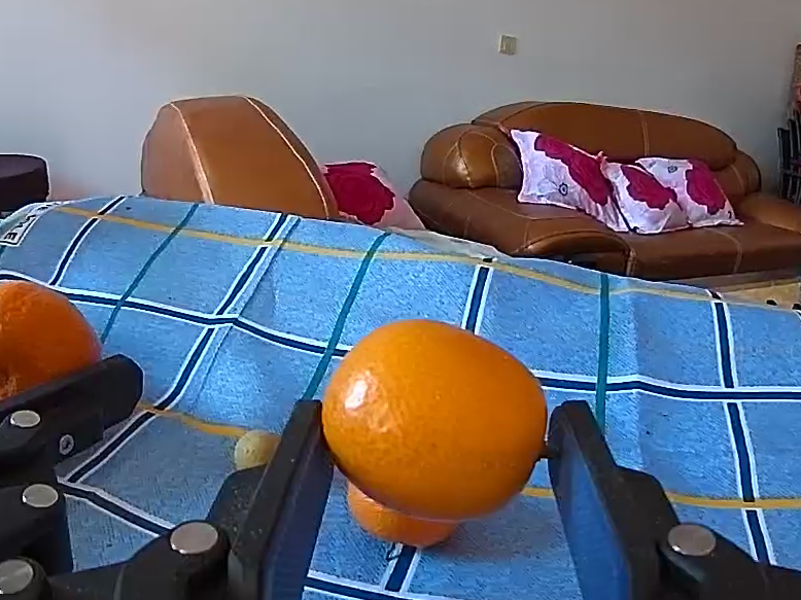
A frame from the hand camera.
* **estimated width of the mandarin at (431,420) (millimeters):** 38
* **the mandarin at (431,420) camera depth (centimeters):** 9.9
